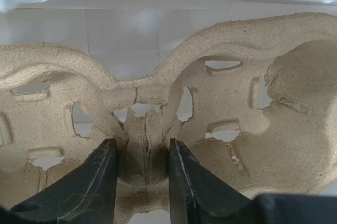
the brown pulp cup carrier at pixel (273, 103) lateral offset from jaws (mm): 74 right
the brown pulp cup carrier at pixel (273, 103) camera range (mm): 175
